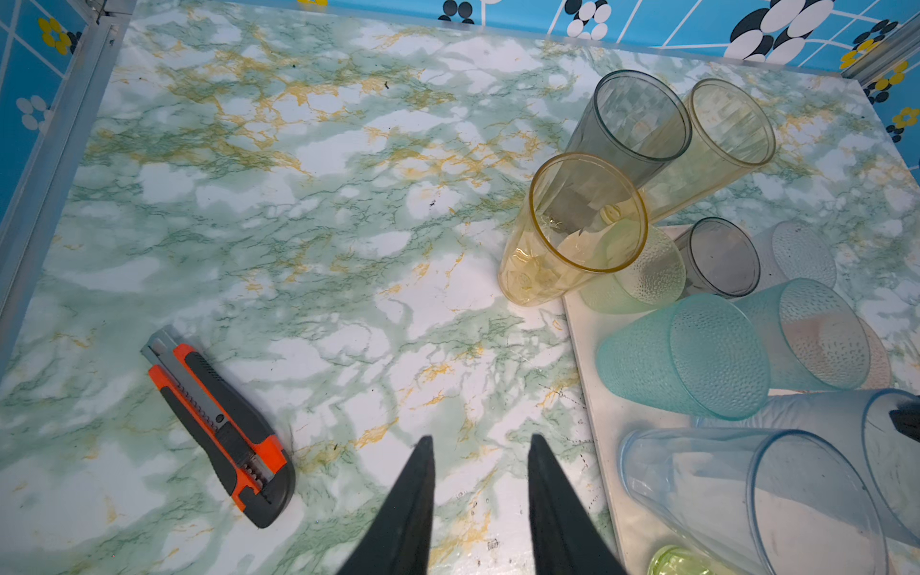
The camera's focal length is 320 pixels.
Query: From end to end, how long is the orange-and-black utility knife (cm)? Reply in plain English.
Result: In the real world, the longest dimension of the orange-and-black utility knife is about 16 cm.
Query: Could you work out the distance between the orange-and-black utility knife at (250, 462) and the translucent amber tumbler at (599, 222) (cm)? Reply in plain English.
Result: As the crow flies, the orange-and-black utility knife at (250, 462) to the translucent amber tumbler at (599, 222) is 32 cm.
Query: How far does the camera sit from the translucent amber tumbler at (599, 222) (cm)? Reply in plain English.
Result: The estimated depth of the translucent amber tumbler at (599, 222) from the camera is 26 cm.
